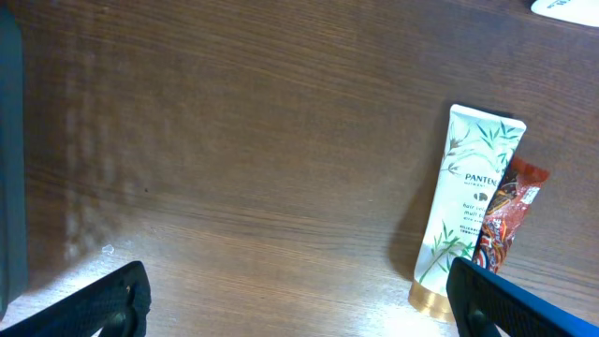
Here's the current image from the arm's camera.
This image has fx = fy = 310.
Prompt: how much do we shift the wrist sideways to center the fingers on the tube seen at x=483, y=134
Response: right: 18.0 centimeters

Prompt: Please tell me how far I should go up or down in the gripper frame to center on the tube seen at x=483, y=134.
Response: down: 2.8 centimeters

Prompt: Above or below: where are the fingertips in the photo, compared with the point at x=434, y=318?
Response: above

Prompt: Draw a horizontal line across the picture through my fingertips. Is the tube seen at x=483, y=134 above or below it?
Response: above

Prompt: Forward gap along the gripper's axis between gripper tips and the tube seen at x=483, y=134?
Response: 21.1 centimeters

